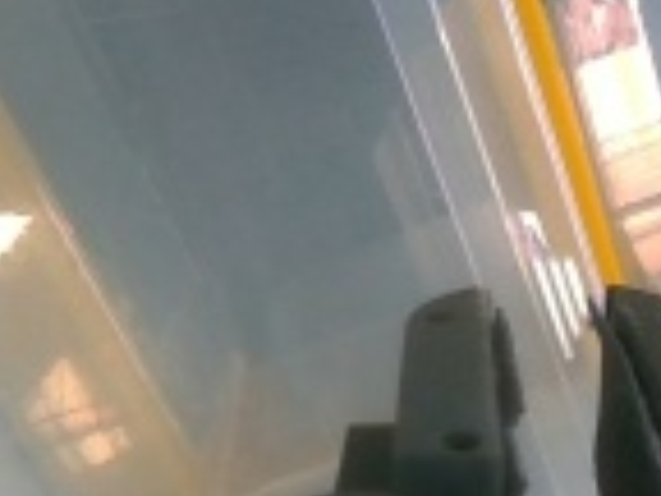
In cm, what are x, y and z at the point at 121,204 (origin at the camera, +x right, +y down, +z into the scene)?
(-3.0, -0.6, 15.2)

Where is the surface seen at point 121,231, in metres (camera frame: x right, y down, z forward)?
(-0.031, -0.002, 0.156)

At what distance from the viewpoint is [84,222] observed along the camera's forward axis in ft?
0.51

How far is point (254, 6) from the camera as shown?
0.13 meters

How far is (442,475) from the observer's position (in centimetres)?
7.8

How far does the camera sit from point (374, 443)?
3.48 inches

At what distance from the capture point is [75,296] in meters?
0.16

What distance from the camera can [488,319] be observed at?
0.12 metres

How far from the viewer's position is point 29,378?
0.16 m

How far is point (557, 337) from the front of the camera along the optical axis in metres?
0.13

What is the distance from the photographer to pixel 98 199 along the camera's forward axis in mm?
152

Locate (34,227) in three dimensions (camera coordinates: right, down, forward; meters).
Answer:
(-0.043, -0.003, 0.153)
